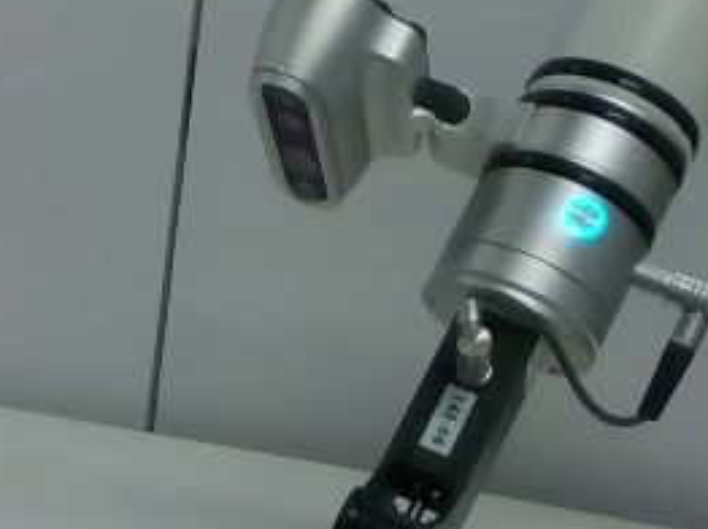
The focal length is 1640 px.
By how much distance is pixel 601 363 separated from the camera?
2.814 ft

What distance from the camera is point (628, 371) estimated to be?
856mm

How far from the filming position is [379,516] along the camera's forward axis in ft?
1.539

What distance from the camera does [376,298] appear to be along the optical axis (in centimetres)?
86.8

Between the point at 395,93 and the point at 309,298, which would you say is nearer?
the point at 395,93

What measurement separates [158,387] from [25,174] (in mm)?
137

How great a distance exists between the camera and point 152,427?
0.890 m

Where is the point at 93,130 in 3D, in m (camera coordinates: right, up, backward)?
(-0.139, 0.072, -0.874)

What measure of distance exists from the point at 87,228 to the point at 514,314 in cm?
44.1

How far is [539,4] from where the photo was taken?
2.742ft

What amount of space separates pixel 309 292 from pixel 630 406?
0.572 feet

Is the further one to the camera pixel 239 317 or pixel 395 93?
pixel 239 317

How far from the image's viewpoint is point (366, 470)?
2.882ft

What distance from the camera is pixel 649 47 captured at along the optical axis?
0.516m

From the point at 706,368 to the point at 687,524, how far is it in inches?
3.22

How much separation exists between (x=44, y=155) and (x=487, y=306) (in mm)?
447

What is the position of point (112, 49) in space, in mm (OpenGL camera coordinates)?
(-128, 114, -866)

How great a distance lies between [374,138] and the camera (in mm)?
550

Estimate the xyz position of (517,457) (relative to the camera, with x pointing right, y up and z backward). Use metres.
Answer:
(0.085, -0.101, -0.869)

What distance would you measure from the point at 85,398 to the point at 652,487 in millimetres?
304

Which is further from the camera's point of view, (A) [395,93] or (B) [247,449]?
(B) [247,449]
